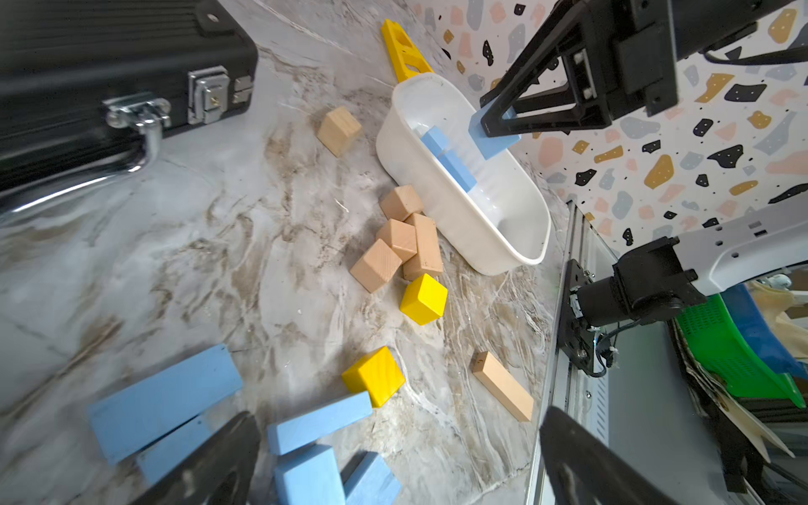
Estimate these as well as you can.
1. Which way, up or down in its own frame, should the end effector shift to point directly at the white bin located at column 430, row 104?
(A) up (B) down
A
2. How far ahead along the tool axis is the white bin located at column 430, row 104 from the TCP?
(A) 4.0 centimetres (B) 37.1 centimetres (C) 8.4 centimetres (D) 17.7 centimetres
B
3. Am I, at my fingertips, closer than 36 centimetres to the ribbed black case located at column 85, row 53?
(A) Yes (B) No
A
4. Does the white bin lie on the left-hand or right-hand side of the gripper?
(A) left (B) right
B
